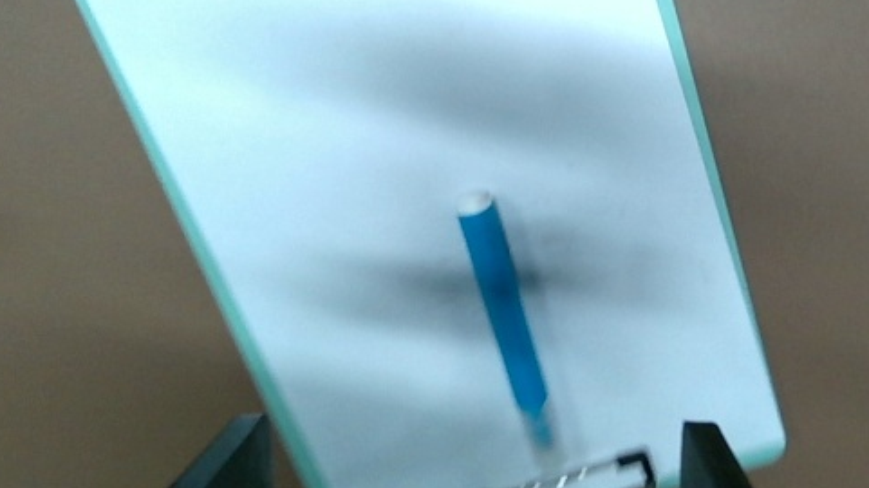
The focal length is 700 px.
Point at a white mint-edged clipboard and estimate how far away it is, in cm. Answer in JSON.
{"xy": [398, 109], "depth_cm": 28.5}
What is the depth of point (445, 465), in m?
0.33
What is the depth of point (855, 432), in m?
0.33
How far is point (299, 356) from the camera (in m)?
0.31
